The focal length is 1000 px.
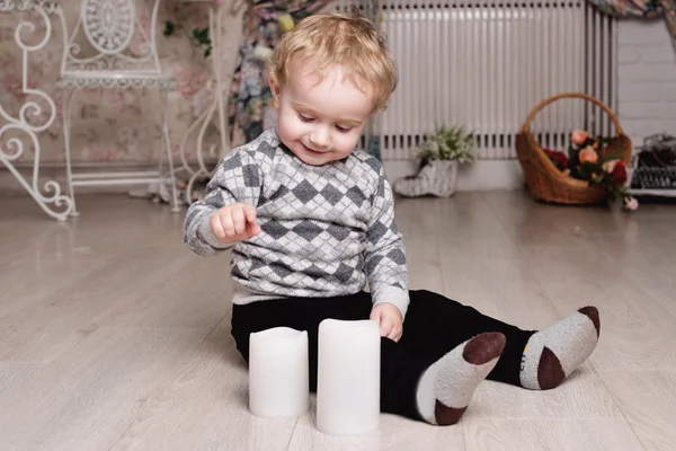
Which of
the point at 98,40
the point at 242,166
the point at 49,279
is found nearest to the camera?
the point at 242,166

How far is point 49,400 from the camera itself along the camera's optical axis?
1414mm

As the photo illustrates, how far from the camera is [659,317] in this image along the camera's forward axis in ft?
6.24

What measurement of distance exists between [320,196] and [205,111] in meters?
2.96

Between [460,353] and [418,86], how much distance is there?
3.40 m

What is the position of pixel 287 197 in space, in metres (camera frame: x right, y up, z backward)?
(-0.08, 0.04, -1.51)

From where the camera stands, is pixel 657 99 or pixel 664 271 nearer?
pixel 664 271

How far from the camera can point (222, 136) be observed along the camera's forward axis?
396cm

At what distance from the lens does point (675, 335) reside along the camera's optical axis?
176 centimetres

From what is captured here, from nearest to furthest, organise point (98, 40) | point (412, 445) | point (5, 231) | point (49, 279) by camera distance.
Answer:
point (412, 445)
point (49, 279)
point (5, 231)
point (98, 40)

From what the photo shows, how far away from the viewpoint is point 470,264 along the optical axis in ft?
8.37

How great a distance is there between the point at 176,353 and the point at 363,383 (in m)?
0.53

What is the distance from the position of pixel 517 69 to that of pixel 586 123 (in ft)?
1.29

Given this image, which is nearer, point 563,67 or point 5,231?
point 5,231

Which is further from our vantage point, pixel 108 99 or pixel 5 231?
pixel 108 99

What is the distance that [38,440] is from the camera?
125 cm

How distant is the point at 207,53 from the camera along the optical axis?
4.38 meters

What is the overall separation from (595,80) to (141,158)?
6.87ft

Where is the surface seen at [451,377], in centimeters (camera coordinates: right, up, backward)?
(14, -19, -124)

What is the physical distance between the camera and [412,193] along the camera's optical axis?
4312 millimetres

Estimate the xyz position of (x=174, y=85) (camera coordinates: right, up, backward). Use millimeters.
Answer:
(-627, 537, -3809)

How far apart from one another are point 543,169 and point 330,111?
2689mm

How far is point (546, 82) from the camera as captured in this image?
447 centimetres
